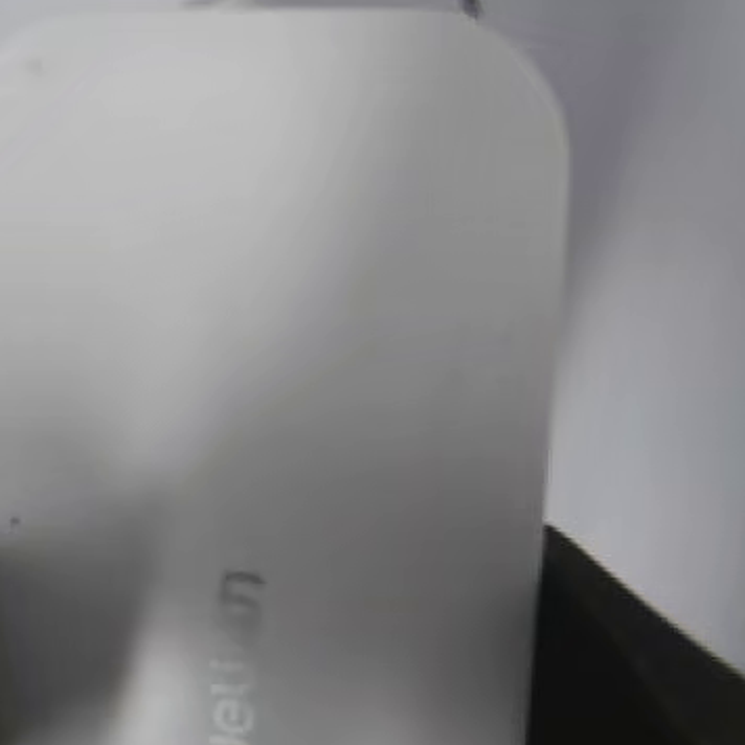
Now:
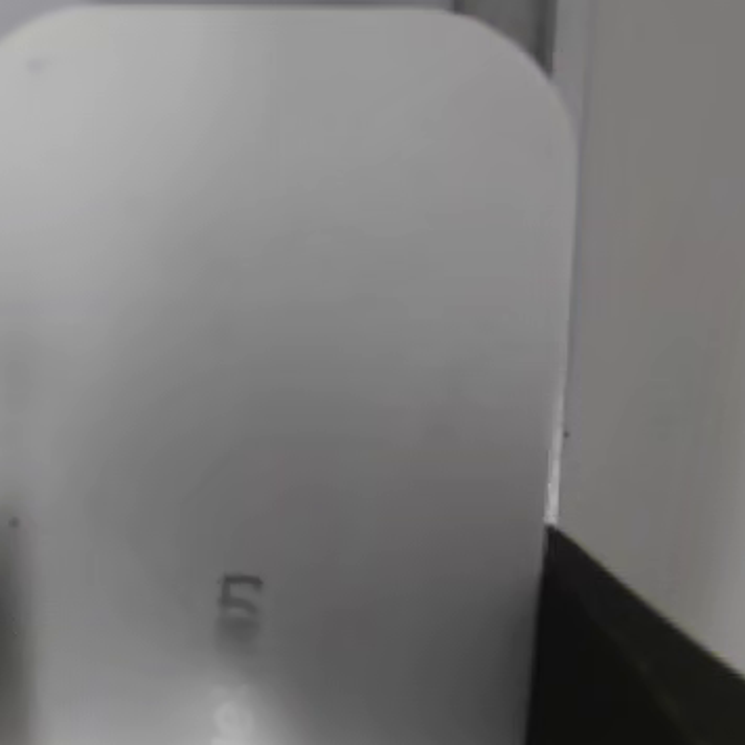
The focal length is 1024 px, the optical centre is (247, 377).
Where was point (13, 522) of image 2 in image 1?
moved
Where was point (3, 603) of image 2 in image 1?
moved
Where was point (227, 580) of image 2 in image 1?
moved
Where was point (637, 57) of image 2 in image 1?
out of view
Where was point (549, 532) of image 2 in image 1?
on the gripper
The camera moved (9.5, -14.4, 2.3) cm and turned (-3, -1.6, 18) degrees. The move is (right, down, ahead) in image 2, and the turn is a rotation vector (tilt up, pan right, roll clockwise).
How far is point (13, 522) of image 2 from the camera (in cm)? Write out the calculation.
Same point in image 1: it moved, so can't triangulate
Estimated depth ≈ 10.8 cm
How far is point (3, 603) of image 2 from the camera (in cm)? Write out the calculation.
Same point in image 1: it moved, so can't triangulate
Estimated depth ≈ 11.0 cm
